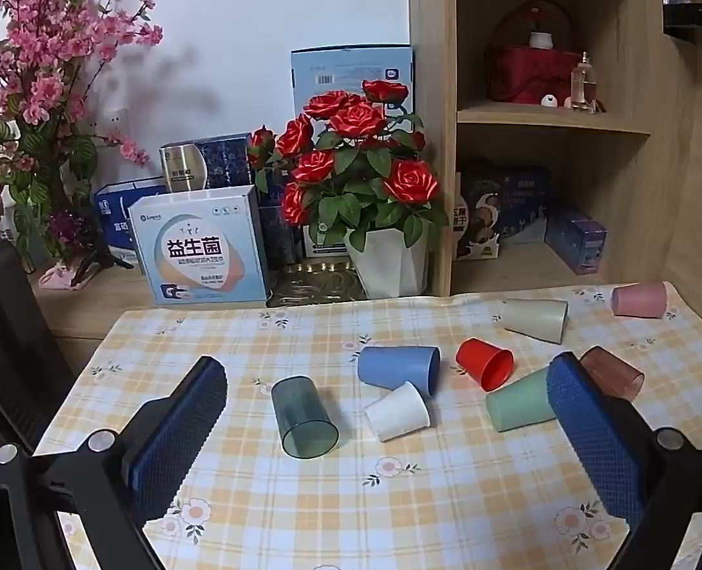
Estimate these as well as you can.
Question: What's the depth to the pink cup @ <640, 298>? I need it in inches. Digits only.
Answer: 24.3

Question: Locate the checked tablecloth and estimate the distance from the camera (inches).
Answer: <387, 524>, 15.1 inches

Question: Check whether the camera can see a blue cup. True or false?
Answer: true

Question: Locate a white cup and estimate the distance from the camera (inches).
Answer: <398, 413>, 18.4 inches

